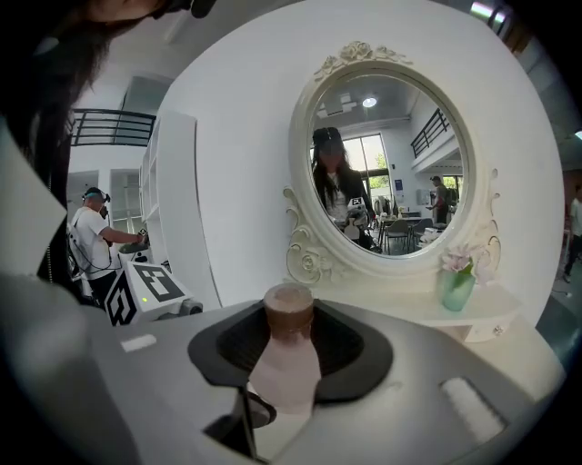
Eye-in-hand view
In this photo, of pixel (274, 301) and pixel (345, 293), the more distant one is pixel (345, 293).
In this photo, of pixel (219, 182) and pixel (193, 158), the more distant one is pixel (193, 158).
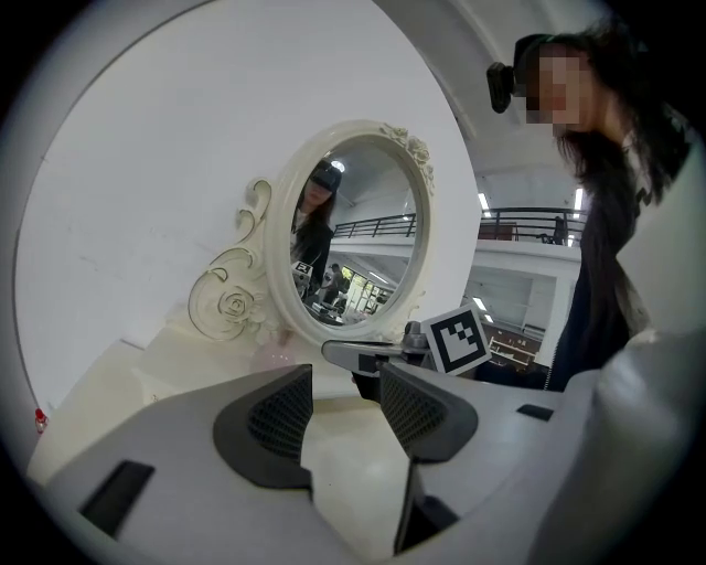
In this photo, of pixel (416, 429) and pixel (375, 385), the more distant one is pixel (375, 385).
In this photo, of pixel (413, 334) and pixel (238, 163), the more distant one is pixel (238, 163).
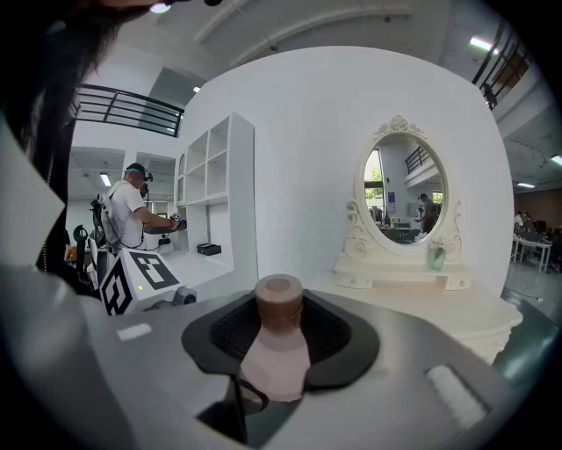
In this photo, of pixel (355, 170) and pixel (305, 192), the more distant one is pixel (305, 192).
